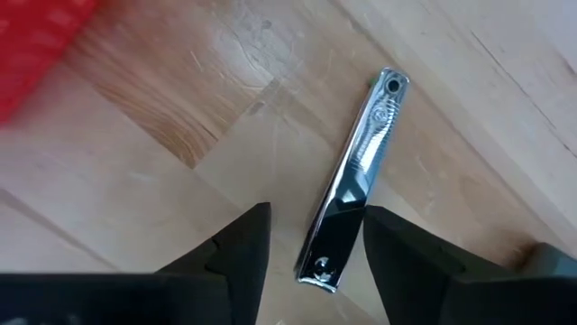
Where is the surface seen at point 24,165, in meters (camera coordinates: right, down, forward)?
(-0.084, 0.001, 0.091)

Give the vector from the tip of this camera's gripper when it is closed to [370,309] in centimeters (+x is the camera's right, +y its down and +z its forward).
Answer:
(2.2, 3.9, 0.7)

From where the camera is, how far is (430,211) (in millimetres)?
115

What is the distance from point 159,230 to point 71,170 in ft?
0.111

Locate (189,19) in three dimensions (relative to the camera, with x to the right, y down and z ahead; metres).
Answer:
(-0.032, -0.046, 0.093)

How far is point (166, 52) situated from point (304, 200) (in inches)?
2.67

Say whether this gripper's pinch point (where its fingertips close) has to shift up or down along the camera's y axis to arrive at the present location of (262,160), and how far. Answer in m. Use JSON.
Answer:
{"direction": "up", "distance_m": 0.020}

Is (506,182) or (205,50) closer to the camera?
(205,50)

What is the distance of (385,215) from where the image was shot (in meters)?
0.093

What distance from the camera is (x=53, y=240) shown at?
0.096 metres

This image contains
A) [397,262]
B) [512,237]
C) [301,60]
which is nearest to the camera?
[397,262]

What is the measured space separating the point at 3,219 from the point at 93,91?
0.165 feet

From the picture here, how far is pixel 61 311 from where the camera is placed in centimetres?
3.6

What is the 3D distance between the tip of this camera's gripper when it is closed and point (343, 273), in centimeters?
2.6

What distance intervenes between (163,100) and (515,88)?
13.1cm

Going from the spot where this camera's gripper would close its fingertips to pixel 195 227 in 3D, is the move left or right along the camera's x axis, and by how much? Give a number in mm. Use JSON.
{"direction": "left", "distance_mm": 43}

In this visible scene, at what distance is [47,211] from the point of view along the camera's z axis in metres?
0.094

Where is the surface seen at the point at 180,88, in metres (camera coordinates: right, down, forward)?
(-0.036, -0.024, 0.095)

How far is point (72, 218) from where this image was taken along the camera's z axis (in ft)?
0.313

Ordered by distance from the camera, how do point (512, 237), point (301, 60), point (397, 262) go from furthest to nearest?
1. point (512, 237)
2. point (301, 60)
3. point (397, 262)

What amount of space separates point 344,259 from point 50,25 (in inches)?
4.59

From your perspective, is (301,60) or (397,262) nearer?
(397,262)

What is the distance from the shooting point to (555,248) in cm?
11.6

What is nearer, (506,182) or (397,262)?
(397,262)

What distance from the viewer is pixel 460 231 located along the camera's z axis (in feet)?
0.386

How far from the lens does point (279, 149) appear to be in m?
0.103

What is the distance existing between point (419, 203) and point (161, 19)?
0.367 ft
